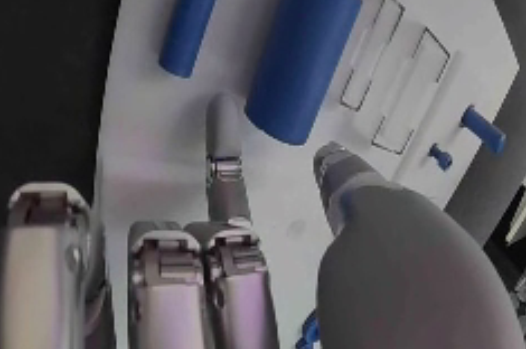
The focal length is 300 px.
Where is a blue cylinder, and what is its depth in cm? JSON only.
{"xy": [316, 12], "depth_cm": 10.8}
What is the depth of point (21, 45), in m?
0.086
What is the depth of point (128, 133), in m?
0.123
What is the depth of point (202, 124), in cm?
14.0
